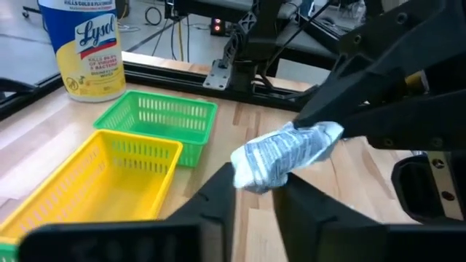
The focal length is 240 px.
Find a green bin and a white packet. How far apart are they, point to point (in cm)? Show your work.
Green bin: pixel (146, 113), depth: about 40.9 cm
White packet: pixel (287, 149), depth: about 8.8 cm
Offset across the image: about 17.7 cm
Depth offset = 40.9 - 8.8 = 32.1 cm
Total distance = sqrt(offset across the image^2 + depth offset^2) = sqrt(17.7^2 + 32.1^2) = 36.7 cm
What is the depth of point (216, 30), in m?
3.781
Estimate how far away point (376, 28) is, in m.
0.121
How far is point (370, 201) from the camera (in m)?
0.342
